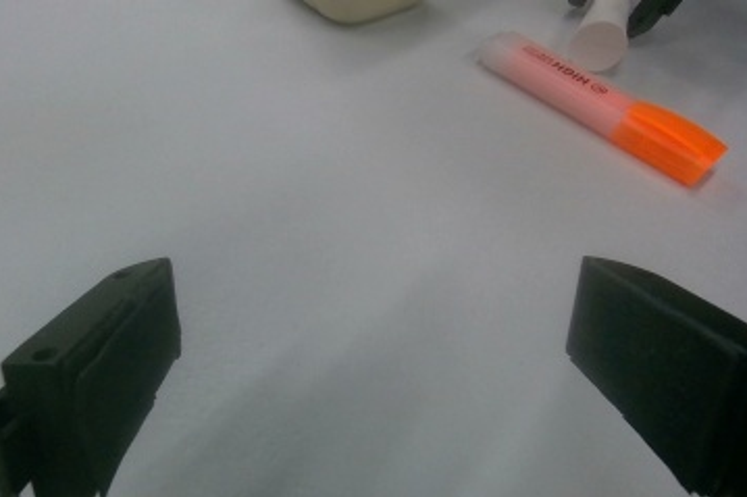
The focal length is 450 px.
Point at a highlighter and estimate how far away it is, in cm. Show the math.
Location: (664, 140)
Opposite edges: (490, 38), (711, 167)
Size in pixels = sqrt((711 - 490)^2 + (167 - 38)^2) = 256 px
Real size: about 11.8 cm
Distance from the camera = focal length * real size / size in pixels = 450 * 11.8 / 256 = 20.7 cm
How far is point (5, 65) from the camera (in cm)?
22.2
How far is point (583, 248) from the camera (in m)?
0.171
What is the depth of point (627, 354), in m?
0.079
